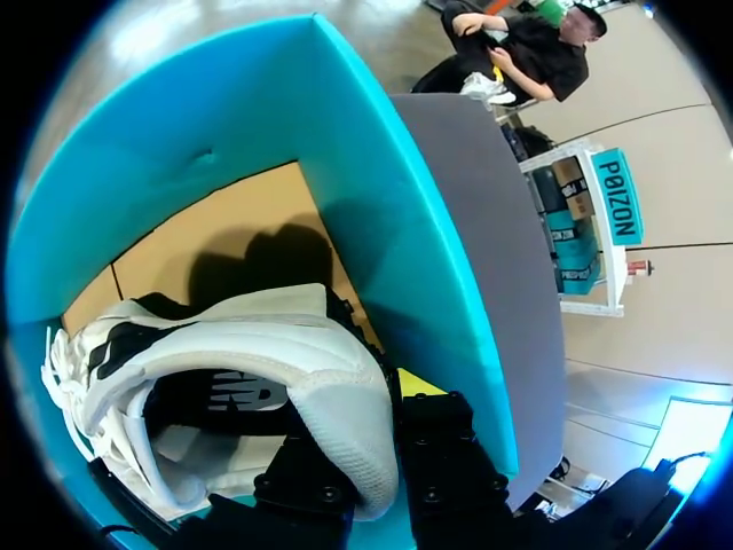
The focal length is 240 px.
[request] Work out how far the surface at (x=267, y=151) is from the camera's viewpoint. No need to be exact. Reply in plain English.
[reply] The depth is 149 millimeters.
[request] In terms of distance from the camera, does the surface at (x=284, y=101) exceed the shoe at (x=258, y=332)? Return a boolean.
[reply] True
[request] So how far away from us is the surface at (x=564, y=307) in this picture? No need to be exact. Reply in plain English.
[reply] It's about 1013 millimeters away.
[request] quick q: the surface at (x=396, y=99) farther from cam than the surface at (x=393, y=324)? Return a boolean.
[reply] True
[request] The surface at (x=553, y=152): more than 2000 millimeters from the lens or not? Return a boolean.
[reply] False
